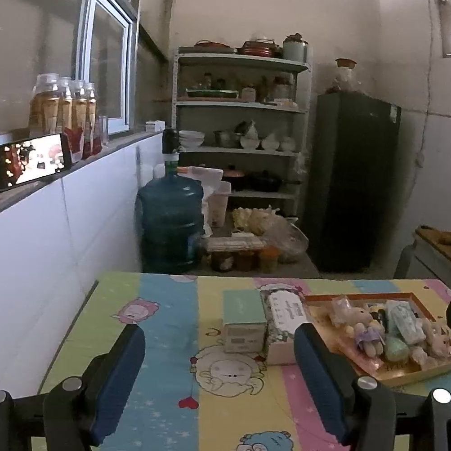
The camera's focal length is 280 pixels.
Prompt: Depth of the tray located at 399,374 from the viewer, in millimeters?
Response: 369 millimeters

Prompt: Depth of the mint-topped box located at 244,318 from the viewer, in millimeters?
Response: 416 millimeters

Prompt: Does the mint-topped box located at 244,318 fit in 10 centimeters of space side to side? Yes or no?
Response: yes

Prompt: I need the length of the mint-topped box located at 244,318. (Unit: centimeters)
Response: 10.6 centimeters

